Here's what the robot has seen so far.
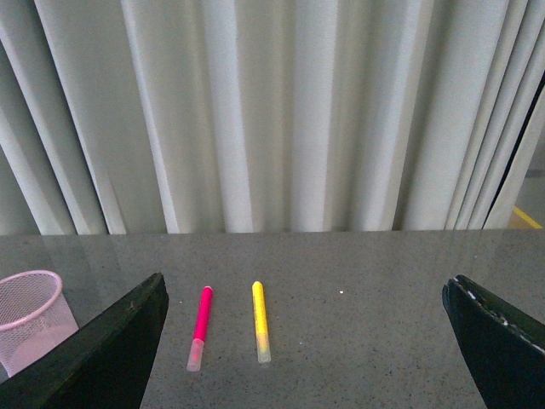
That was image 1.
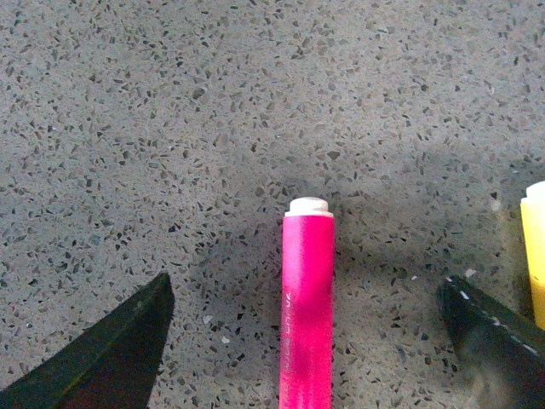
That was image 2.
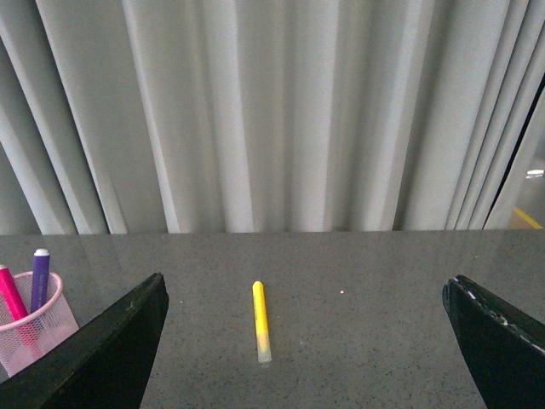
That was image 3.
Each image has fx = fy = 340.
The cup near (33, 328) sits 354 mm from the camera.
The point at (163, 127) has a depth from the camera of 555 mm.
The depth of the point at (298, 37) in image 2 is 116 mm.
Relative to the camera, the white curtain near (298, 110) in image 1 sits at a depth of 590 mm.
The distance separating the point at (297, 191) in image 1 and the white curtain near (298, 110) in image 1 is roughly 157 mm.
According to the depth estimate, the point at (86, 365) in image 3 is 65 mm from the camera.
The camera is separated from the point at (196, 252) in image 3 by 614 mm.
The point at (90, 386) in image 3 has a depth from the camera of 66 mm.
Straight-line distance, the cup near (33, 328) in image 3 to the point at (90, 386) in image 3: 371 mm.
